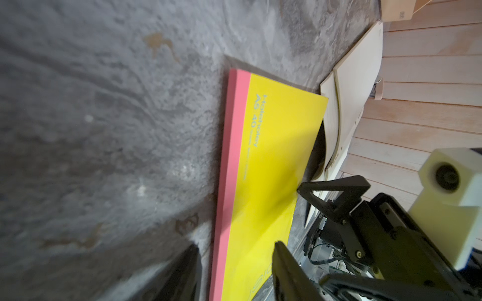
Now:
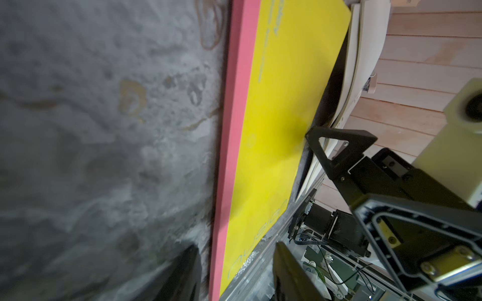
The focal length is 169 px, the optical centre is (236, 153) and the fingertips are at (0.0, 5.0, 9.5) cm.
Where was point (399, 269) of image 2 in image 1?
out of view
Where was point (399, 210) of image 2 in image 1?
[357, 288]
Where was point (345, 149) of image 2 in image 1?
[342, 195]
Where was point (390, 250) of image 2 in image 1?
out of view
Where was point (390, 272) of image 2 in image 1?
out of view
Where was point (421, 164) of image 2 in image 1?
[415, 215]
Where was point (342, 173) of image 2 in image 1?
[343, 215]
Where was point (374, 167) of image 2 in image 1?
[371, 214]
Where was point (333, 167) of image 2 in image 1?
[332, 212]
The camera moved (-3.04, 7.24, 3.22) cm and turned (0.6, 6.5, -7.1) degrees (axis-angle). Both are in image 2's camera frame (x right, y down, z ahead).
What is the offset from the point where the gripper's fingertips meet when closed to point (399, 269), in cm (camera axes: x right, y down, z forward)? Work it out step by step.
In image 1: out of view, so can't triangulate
Estimated depth ≈ 11.4 cm
Right of the camera ≈ 11.0 cm
Down from the camera ≈ 7.3 cm
From the fingertips = (right, down, depth) − fingertips = (11.0, 7.3, 11.4) − (0.0, 5.0, 9.5) = (11.0, 2.3, 1.9) cm
Between the fingers? no
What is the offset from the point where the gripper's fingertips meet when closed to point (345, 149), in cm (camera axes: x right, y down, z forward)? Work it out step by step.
In image 1: (342, 195)
Lens distortion: small
Without the rotation = (342, 195) rotated by (-0.6, -6.5, 7.1) degrees = (312, 205)
Disparity in y = 205 − 149 = 56 px
Pixels from centre = 205 − 153 = 52 px
Depth = (focal length × move down − pixels from centre × move ahead) ÷ disparity = (169 × 7.24 − 52 × 3.22) ÷ 56 = (1223.56 − 167.44) ÷ 56 = 1056.12 ÷ 56 = 18.9 cm
Right of the camera = (x − centre x) × depth ÷ focal length = (345 − 236) × 18.9 ÷ 169 = 12.2 cm
Down from the camera = (y − centre y) × depth ÷ focal length = (149 − 153) × 18.9 ÷ 169 = -0.4 cm
From the fingertips = (right, down, depth) − fingertips = (12.2, -0.4, 18.9) − (0.0, 5.0, 9.5) = (12.2, -5.4, 9.4) cm
Between the fingers? no
